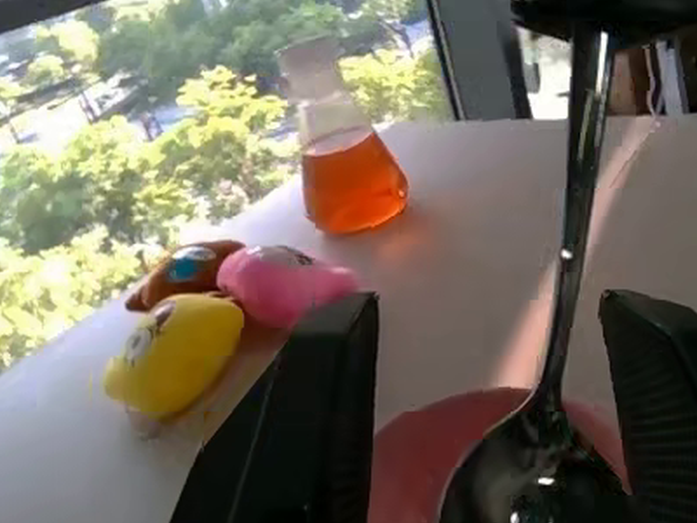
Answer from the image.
If I'm looking through this camera, how far away is point <420, 197>? Roughly is fine.
663 millimetres.
Is point <333, 133> more than 500 millimetres from where the picture was taken?
Yes.
Between point <187, 372> and point <664, 370>, which is further from where the shot was taken?
Point <187, 372>.
